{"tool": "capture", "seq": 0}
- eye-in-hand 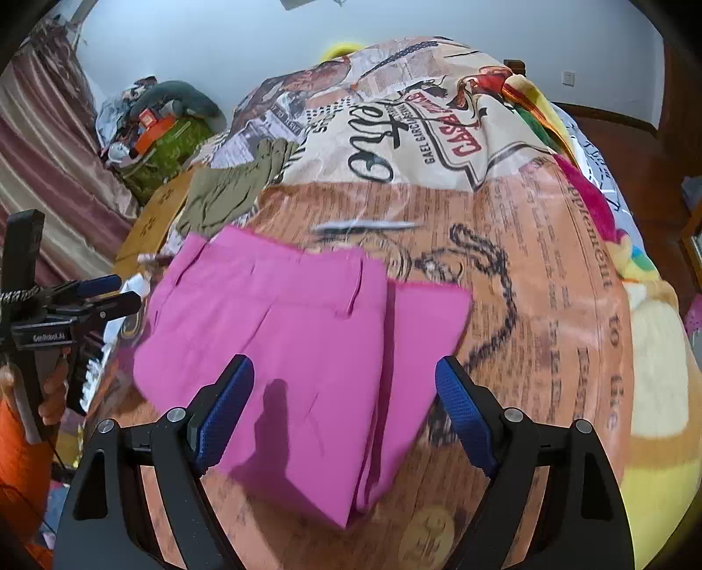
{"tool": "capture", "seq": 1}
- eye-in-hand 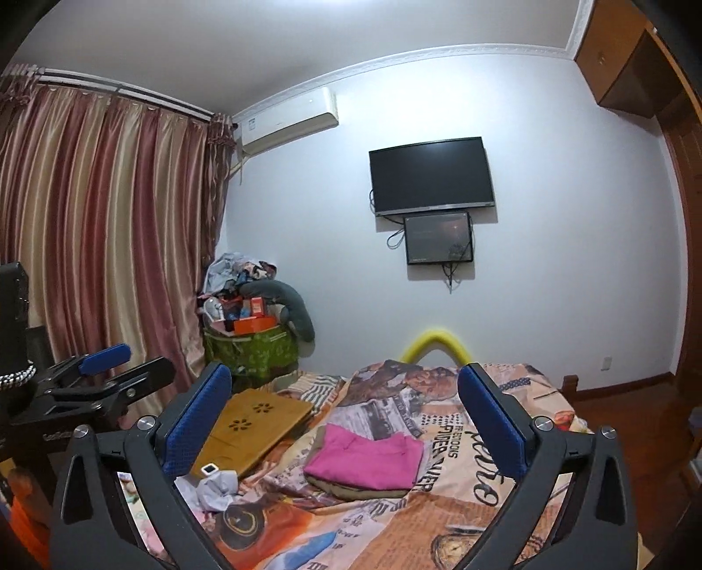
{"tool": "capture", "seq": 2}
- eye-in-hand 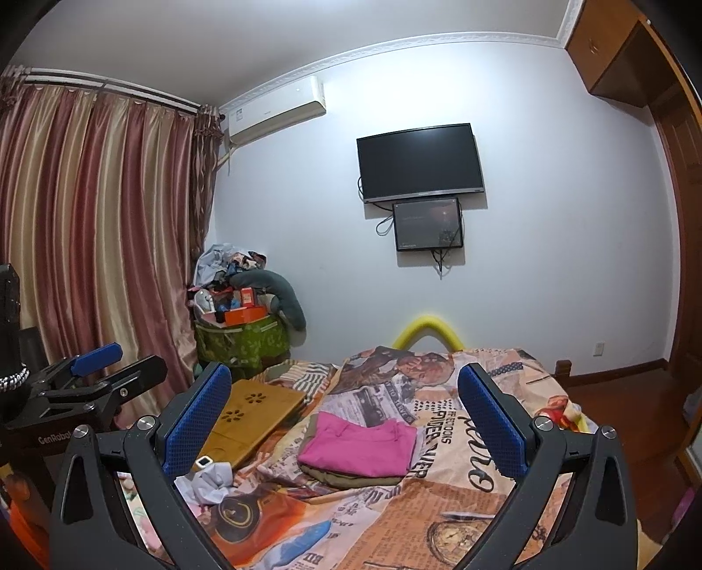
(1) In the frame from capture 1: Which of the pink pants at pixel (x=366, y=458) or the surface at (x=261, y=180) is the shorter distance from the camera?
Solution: the pink pants at pixel (x=366, y=458)
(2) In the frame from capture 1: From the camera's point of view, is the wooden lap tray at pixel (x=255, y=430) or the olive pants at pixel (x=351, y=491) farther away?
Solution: the wooden lap tray
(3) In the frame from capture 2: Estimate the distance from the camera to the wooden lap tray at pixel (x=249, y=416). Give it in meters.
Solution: 0.797 m
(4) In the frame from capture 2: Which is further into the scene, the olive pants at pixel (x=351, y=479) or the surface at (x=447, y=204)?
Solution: the surface at (x=447, y=204)
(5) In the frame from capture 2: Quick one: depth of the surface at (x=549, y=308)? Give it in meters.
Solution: 1.311 m
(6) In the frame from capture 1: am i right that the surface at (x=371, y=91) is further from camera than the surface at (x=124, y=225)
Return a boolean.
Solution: true
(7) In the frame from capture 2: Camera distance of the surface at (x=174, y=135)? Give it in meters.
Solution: 1.633 m
